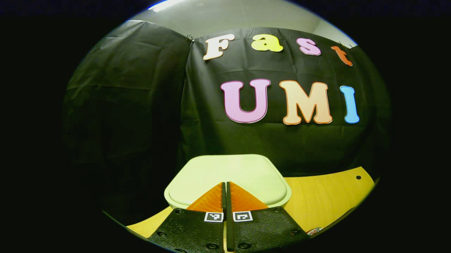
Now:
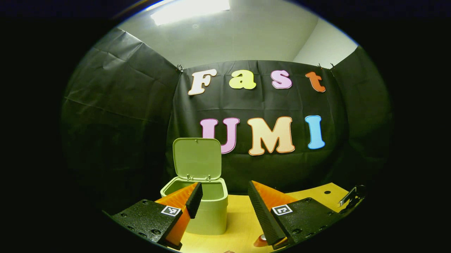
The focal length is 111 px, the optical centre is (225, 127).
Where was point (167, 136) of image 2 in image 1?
[181, 106]
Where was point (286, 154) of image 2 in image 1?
[324, 125]
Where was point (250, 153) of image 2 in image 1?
[285, 121]
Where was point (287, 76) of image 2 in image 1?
[314, 44]
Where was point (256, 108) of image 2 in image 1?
[288, 70]
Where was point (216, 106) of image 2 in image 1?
[240, 68]
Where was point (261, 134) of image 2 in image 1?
[297, 99]
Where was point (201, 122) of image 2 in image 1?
[222, 86]
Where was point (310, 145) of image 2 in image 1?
[346, 118]
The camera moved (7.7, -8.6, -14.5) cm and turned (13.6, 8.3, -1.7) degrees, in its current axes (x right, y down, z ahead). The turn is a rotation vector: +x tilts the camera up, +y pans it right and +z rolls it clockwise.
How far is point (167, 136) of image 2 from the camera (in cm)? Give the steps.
Same point in image 1: (181, 106)
Lens distortion: too large to triangulate
Depth ≈ 90.4 cm
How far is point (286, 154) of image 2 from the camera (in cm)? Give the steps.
Same point in image 1: (324, 125)
Lens distortion: too large to triangulate
Depth ≈ 68.0 cm
